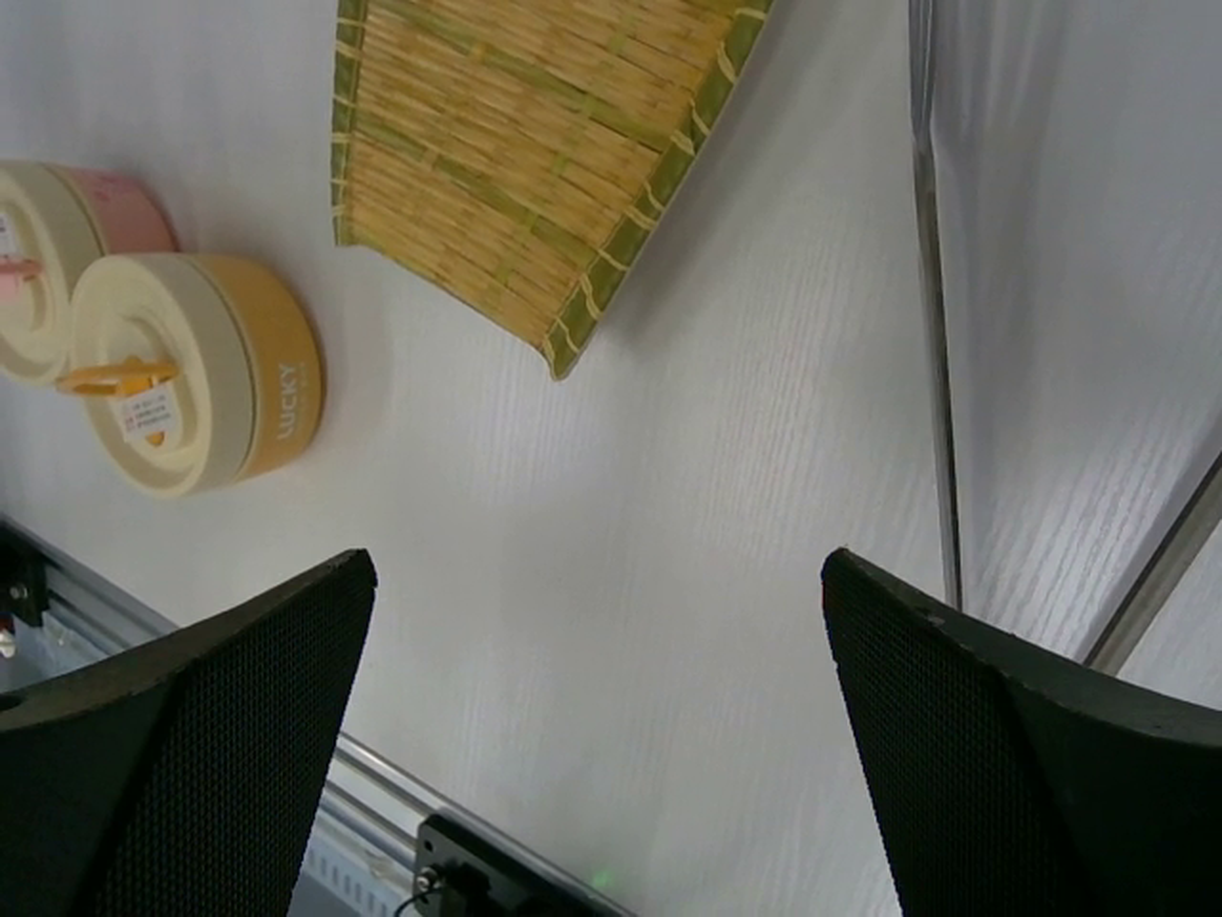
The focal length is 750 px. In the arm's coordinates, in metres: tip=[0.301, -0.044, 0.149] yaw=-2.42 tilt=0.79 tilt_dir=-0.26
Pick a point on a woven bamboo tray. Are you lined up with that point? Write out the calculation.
Woven bamboo tray: at (516, 142)
Where the gripper would land if lowered straight down: (784, 441)
Gap right in the image ≈ -0.102 m
Gap up in the image ≈ 0.104 m
Image right, in the arm's axes = (cos(yaw), sin(yaw)) = (cos(-2.42), sin(-2.42)) = (-0.751, -0.661)
Image up, in the arm's axes = (-sin(yaw), cos(yaw)) = (0.661, -0.751)
Move = gap right · image right + gap up · image up = -0.102 · (-0.751, -0.661) + 0.104 · (0.661, -0.751) = (0.145, -0.011) m
New position = tip + move = (0.301, -0.044) + (0.145, -0.011) = (0.446, -0.055) m
Distance to move = √(0.145² + (-0.011)²) = 0.145 m
Lined up (within 0.02 m)? 0.145 ≥ 0.02, so no
